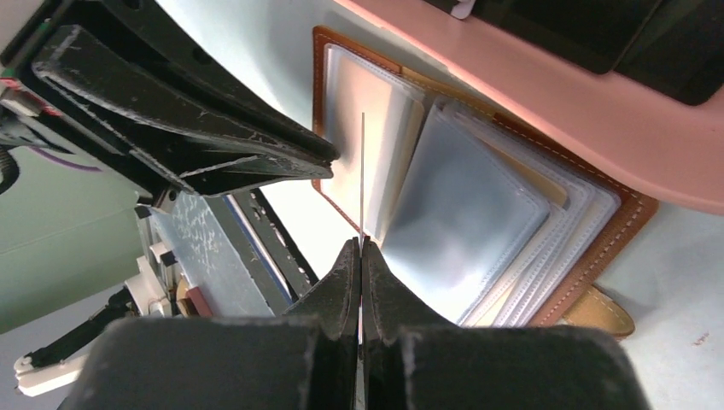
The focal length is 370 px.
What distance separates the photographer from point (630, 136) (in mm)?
81

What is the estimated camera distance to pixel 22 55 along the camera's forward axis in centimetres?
12.9

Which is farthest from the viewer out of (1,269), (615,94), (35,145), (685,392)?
(1,269)

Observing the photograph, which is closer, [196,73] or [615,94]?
[615,94]

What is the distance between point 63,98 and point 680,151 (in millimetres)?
198

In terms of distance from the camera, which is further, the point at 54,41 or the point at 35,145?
the point at 35,145

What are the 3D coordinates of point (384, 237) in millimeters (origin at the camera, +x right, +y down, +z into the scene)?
(10, 16, 189)

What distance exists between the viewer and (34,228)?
52.17 inches

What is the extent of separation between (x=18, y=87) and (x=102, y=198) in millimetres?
1596

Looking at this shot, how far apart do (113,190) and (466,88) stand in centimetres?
167.9

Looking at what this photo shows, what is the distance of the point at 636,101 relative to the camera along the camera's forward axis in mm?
93

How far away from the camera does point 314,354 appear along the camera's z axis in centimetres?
3.4

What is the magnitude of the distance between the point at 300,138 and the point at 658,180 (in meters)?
0.149

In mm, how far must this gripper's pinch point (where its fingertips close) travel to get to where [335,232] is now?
104

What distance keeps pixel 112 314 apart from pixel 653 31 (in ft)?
3.724

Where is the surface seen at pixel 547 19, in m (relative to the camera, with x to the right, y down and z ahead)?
(0.052, -0.053, 0.103)

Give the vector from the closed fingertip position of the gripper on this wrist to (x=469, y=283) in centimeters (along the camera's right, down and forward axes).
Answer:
(4.3, 1.4, -0.2)

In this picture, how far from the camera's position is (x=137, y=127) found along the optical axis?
0.544ft

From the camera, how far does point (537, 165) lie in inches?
4.52

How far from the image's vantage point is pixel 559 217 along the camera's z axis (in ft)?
0.365

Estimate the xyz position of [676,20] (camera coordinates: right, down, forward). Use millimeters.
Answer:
(73, -43, 85)

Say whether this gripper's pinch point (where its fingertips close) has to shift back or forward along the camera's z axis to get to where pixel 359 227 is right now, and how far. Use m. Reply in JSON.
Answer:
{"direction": "forward", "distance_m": 0.063}

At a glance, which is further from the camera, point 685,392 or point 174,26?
point 174,26

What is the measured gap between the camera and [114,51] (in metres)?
0.154

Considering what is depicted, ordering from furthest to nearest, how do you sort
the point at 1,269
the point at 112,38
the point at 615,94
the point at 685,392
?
the point at 1,269 → the point at 112,38 → the point at 685,392 → the point at 615,94

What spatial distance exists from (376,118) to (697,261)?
0.121 meters

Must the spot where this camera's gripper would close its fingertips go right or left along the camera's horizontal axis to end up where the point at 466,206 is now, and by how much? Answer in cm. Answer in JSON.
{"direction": "right", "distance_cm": 3.9}
